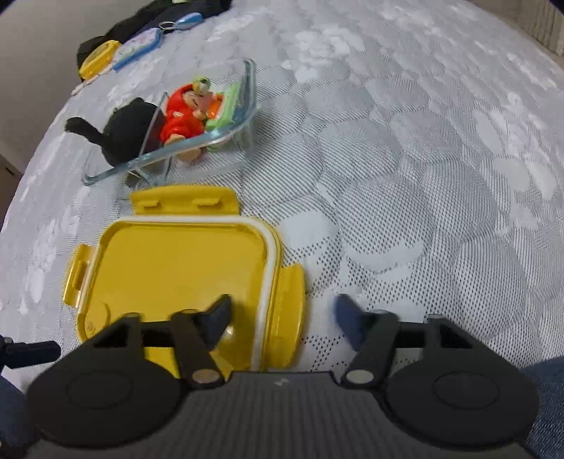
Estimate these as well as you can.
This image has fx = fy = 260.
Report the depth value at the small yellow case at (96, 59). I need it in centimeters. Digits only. 51.4
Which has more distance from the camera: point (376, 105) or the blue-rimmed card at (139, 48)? blue-rimmed card at (139, 48)
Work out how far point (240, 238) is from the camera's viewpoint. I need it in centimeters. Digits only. 19.6
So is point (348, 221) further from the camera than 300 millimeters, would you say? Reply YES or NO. NO
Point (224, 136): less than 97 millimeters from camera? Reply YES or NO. NO
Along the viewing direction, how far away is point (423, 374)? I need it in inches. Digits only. 2.1
